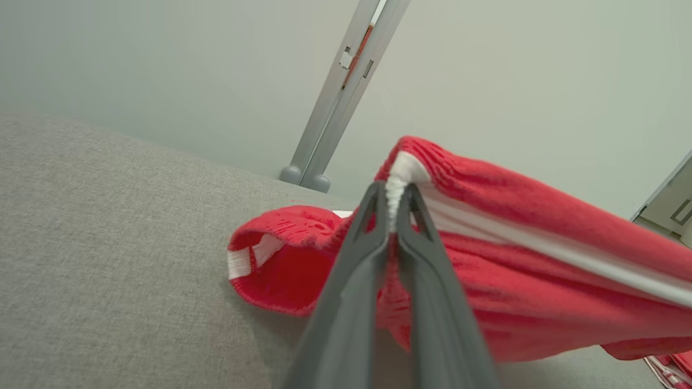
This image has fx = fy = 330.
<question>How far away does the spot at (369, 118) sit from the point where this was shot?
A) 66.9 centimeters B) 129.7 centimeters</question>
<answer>A)</answer>
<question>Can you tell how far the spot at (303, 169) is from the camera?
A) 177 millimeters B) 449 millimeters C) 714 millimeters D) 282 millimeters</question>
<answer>C)</answer>
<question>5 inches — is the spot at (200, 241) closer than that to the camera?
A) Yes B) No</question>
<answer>B)</answer>
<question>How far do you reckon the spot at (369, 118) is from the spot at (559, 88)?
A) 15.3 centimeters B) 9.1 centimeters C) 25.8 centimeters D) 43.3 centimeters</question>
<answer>D)</answer>
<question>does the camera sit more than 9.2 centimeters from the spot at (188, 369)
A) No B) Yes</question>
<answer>B)</answer>
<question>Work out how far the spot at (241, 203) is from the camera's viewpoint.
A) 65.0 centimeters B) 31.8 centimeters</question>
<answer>B)</answer>
